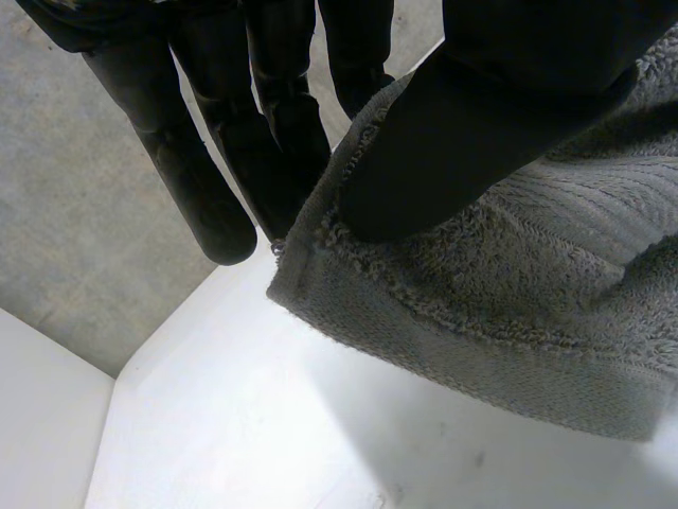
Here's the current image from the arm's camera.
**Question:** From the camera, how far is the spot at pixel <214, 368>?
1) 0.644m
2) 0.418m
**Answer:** 2

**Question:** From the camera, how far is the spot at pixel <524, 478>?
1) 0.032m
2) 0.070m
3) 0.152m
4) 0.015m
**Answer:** 3

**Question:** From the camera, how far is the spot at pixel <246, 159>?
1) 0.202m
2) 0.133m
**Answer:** 2

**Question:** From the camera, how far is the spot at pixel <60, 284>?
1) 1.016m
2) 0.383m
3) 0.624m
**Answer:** 3

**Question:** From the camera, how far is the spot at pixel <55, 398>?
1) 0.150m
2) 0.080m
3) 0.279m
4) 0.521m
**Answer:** 4

